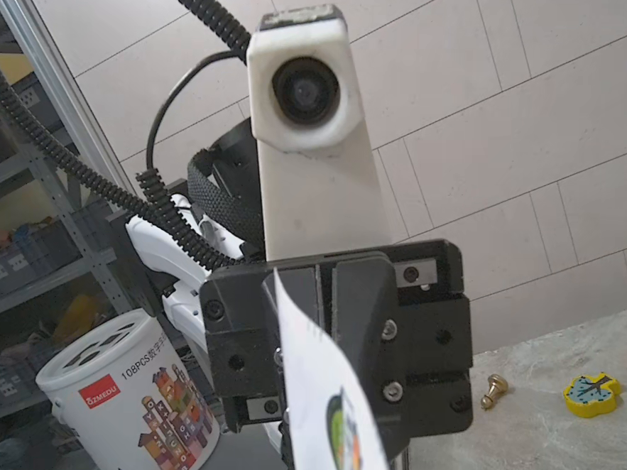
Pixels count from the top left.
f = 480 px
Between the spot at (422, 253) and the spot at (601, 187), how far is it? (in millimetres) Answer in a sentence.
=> A string stretched from the spot at (601, 187) to the spot at (422, 253) would measure 587 millimetres.
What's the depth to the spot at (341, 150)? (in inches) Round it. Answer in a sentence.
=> In camera coordinates, the spot at (341, 150) has a depth of 7 inches.
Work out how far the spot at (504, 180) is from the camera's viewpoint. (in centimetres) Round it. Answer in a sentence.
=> The spot at (504, 180) sits 66 centimetres from the camera.
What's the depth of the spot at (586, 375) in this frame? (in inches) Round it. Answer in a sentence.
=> From where the picture was taken, the spot at (586, 375) is about 21 inches away.
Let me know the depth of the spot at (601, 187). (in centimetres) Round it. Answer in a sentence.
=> Seen from the camera, the spot at (601, 187) lies at a depth of 64 centimetres.
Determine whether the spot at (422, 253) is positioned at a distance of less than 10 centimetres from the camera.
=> No.
